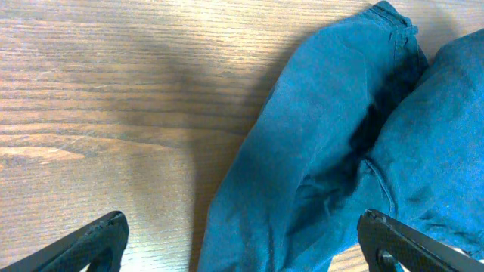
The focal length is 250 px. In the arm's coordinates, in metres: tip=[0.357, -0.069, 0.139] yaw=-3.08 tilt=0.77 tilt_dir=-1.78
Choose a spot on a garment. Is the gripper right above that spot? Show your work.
Garment: pixel (301, 222)
Spot straight below the gripper: (212, 215)
Error right in the picture: about 0.057 m
Error up in the picture: about -0.004 m
Picture right, in the arm's axes = (cos(yaw), sin(yaw)) = (cos(-3.08), sin(-3.08)) = (-0.998, -0.062)
Picture up, in the arm's axes = (-sin(yaw), cos(yaw)) = (0.062, -0.998)
Move = error right * picture right + error up * picture up = 0.057 * (-0.998, -0.062) + (-0.004) * (0.062, -0.998) = (-0.057, 0.000) m
Goal = tip + move = (0.357, -0.069) + (-0.057, 0.000) = (0.300, -0.069) m
Distance to move = sqrt((-0.057)^2 + 0.000^2) = 0.057 m
Lined up (within 0.02 m)? 0.057 >= 0.02, so no
